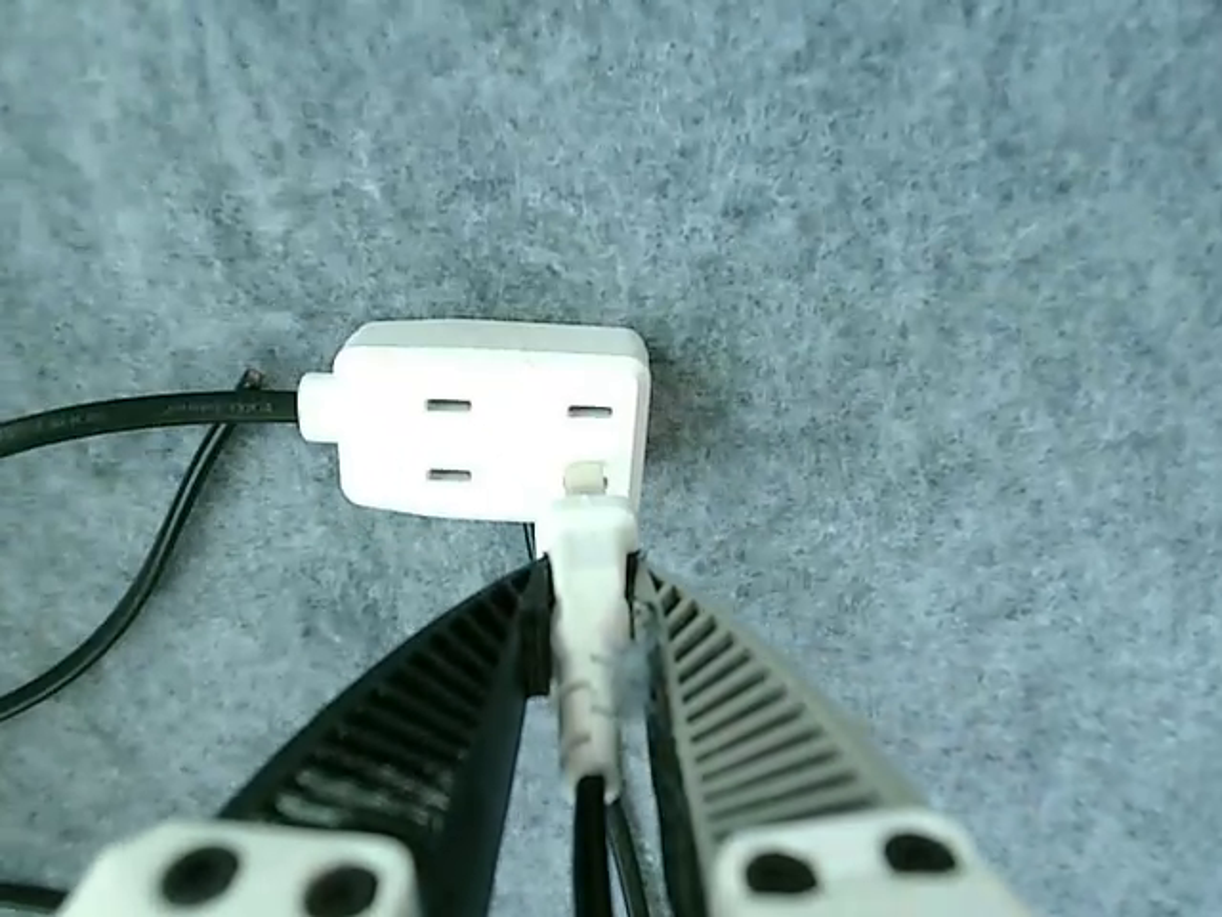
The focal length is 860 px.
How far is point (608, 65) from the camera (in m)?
0.14
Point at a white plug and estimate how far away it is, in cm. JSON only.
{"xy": [455, 419], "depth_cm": 15.3}
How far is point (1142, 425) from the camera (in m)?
0.16
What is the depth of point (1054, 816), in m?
0.20
